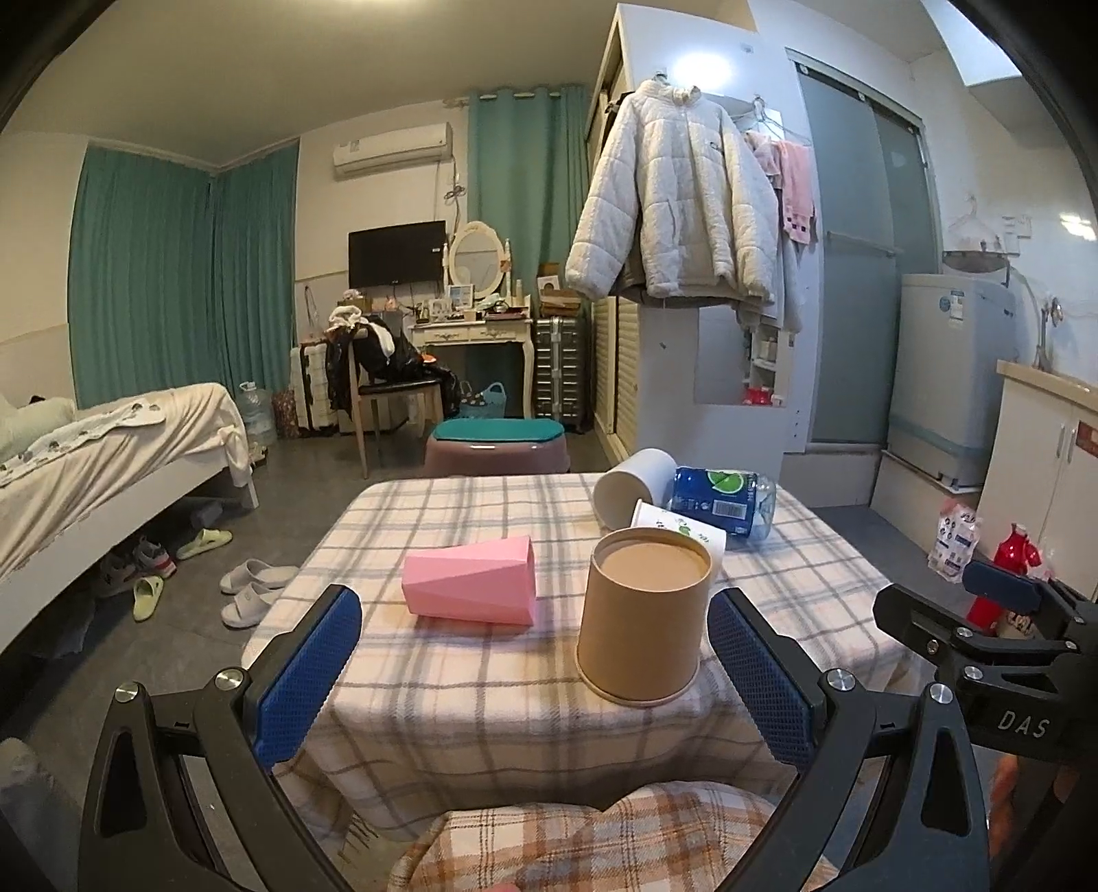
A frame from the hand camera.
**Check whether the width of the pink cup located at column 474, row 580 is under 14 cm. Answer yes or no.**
yes

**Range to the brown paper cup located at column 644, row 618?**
21.5 cm

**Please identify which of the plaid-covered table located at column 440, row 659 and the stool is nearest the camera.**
the plaid-covered table

